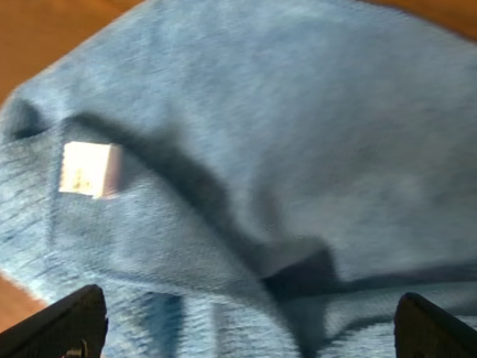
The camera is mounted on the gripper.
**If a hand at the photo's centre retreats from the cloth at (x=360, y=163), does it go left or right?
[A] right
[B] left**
B

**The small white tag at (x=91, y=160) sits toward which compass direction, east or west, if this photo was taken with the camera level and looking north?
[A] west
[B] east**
A

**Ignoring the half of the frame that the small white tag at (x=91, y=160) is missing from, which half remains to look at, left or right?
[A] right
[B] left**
B

